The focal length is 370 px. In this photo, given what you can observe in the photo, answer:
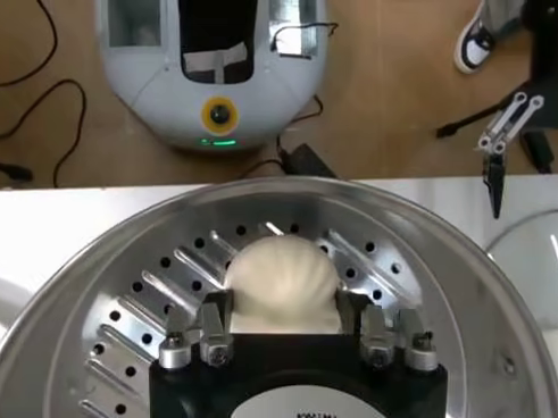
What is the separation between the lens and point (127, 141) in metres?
1.090

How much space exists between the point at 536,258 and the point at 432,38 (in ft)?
3.415

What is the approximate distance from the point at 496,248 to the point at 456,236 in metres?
0.300

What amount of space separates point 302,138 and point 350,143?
0.158 m

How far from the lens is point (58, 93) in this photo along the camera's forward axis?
3.478 ft

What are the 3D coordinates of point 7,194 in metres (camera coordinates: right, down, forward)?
(-0.263, -0.014, 0.350)

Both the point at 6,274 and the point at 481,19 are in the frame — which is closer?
the point at 6,274

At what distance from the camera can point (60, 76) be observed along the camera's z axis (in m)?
1.061

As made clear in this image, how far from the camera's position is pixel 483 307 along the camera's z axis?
0.218 meters

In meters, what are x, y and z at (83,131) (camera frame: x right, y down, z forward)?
(-0.574, -0.228, 1.071)

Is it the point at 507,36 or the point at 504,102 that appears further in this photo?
the point at 507,36

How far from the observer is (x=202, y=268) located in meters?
0.239

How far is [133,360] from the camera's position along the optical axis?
0.235 meters

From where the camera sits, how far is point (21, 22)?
104.2 cm

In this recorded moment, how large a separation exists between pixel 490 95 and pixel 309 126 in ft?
2.115

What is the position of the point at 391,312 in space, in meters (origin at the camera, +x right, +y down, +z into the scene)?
(0.077, 0.071, 0.257)

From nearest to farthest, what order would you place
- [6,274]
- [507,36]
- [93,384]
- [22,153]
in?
[93,384] → [6,274] → [22,153] → [507,36]

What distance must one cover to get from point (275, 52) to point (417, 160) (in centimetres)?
62.2

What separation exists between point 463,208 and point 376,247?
0.232 m

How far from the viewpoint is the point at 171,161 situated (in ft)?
3.645

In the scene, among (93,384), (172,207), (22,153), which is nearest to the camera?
(172,207)

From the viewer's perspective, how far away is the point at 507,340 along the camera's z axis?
0.212 m

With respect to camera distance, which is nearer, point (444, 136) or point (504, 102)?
point (504, 102)
